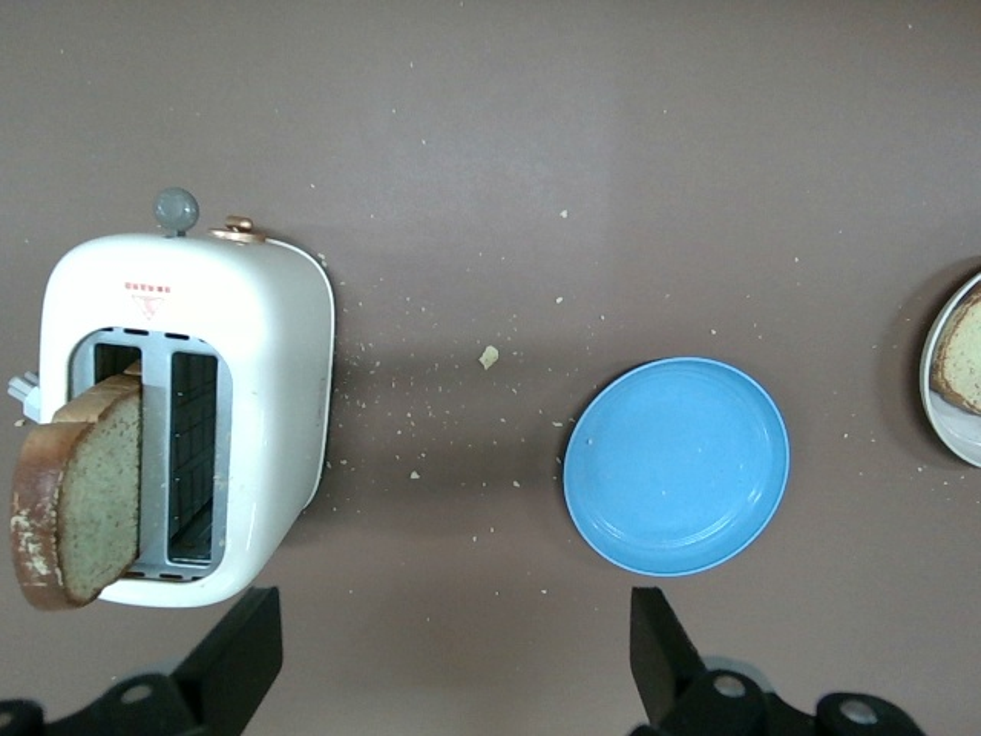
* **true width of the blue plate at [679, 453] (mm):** 199
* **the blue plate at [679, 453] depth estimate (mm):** 529
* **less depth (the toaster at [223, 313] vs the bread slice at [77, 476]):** bread slice
